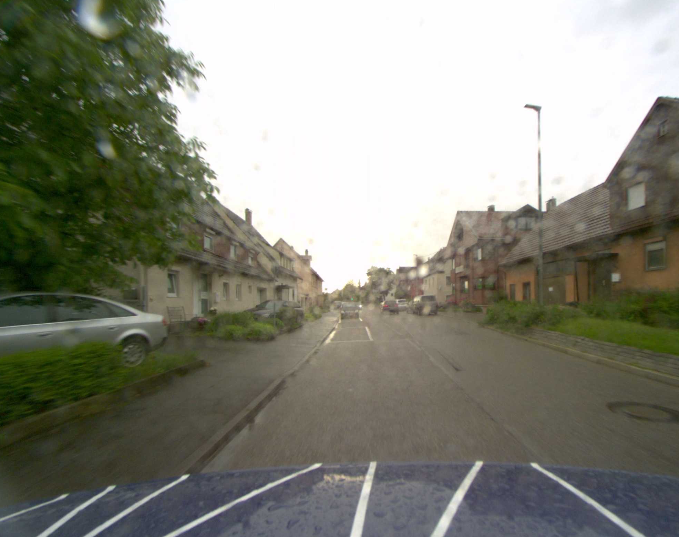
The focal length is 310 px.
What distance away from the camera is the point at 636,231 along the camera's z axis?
11765 millimetres

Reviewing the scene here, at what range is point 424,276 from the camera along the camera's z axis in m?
51.7

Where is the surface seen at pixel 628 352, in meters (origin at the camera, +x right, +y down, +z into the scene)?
(6.18, 1.76, 5.85)

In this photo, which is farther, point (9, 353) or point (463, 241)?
point (463, 241)

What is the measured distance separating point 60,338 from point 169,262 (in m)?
1.95

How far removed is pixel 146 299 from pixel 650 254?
1910 cm

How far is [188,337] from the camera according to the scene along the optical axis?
461 inches

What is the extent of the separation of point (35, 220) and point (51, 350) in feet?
6.47

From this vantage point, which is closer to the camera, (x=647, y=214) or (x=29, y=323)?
(x=29, y=323)

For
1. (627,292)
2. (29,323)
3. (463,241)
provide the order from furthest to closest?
(463,241) → (627,292) → (29,323)

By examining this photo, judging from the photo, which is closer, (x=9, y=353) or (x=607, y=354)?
(x=9, y=353)

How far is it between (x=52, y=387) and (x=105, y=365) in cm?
67

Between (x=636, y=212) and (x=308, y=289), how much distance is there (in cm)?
3849

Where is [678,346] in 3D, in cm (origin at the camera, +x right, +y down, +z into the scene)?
(714, 160, 568)

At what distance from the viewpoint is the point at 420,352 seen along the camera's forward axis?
9474 millimetres

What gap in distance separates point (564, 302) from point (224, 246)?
64.1 feet

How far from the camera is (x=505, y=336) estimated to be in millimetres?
11492

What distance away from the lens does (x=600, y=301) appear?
12732 mm

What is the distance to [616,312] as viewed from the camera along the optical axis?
437 inches

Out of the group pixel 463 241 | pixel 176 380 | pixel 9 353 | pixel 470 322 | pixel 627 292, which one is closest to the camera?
pixel 9 353

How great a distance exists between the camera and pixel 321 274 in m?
56.7

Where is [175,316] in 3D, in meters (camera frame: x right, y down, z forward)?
(-6.10, 1.91, 12.59)

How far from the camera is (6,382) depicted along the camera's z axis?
3.51 meters
